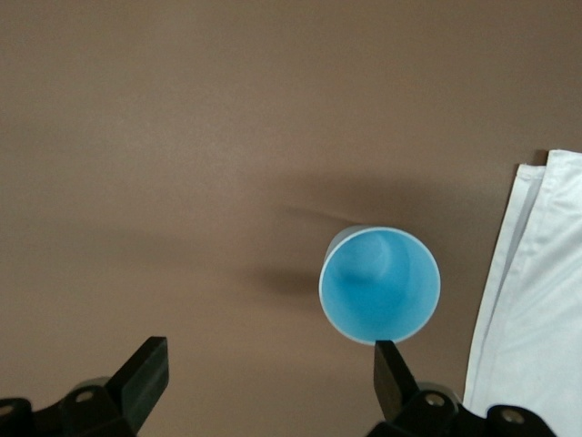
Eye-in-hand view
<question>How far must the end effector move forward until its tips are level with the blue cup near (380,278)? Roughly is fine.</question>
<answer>Estimated 14 cm.</answer>
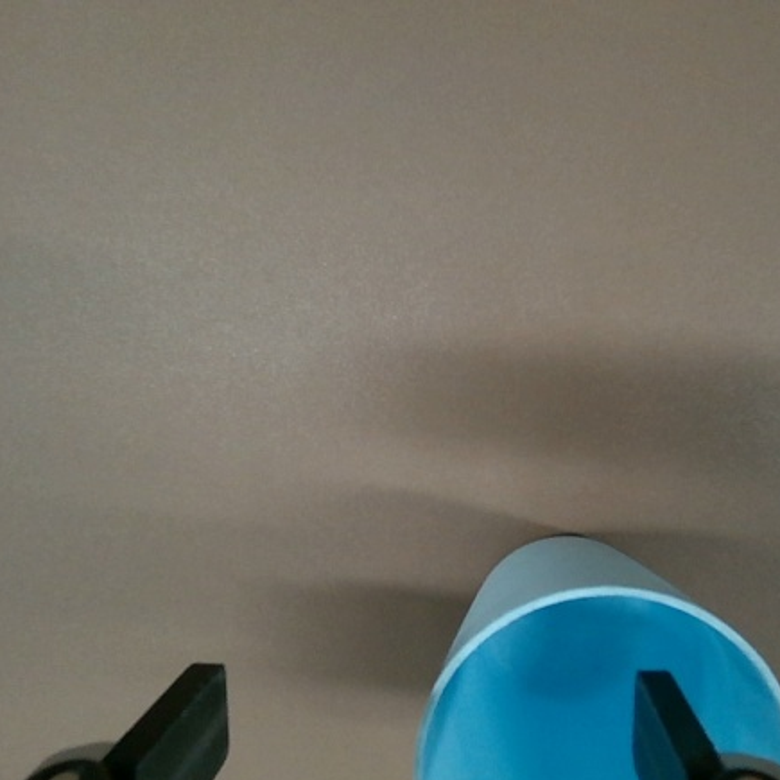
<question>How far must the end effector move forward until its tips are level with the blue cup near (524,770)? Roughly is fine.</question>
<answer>Estimated 2 cm.</answer>
